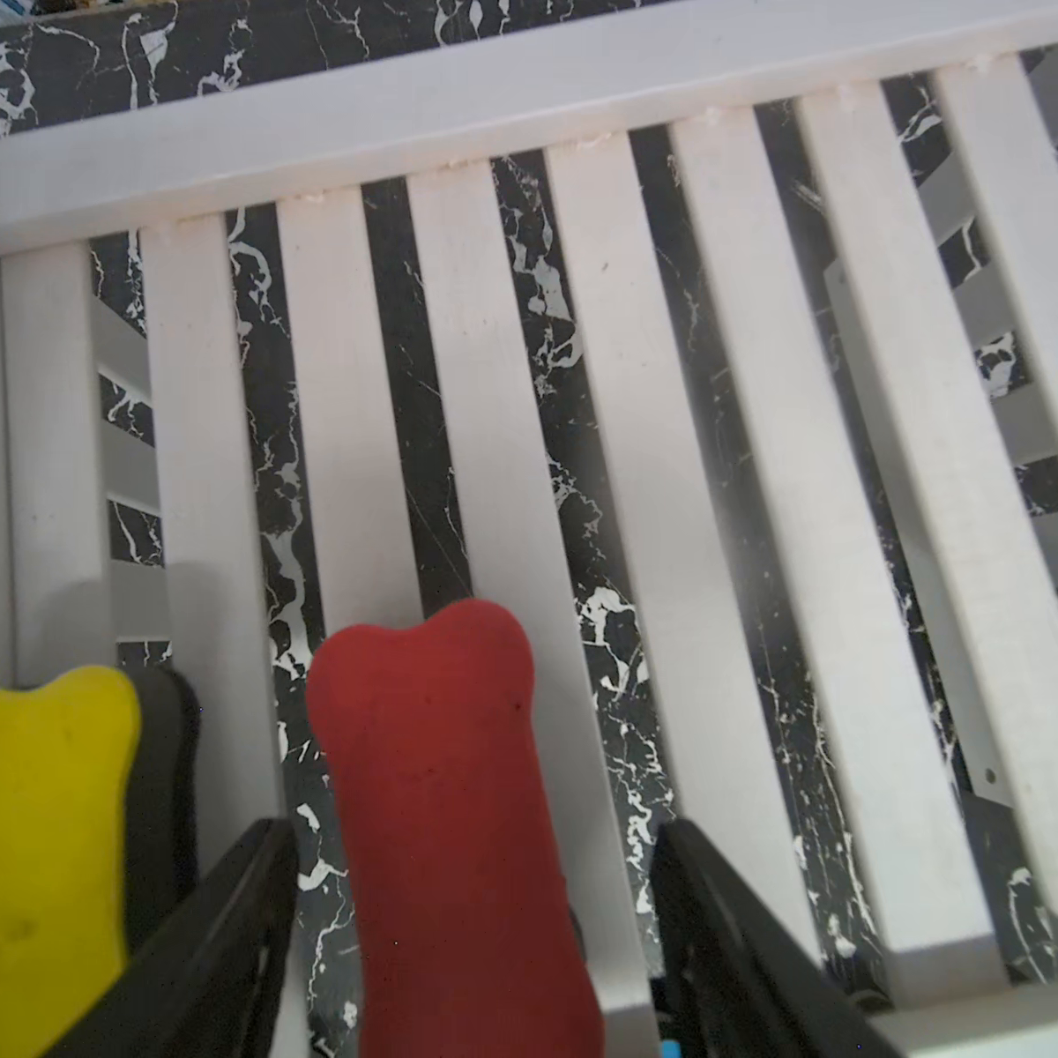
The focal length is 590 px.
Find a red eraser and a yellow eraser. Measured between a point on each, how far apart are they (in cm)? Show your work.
Red eraser: pixel (475, 982), depth ≈ 8.4 cm
Yellow eraser: pixel (23, 755), depth ≈ 9.7 cm
Gap in the image plane ≈ 7.8 cm
Depth gap = 9.7 - 8.4 = 1.3 cm
Distance = sqrt(gap in the image plane^2 + depth gap^2) = sqrt(7.8^2 + 1.3^2) = 7.9 cm
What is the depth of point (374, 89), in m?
0.127
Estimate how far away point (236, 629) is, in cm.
11.6
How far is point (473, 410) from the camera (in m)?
0.122
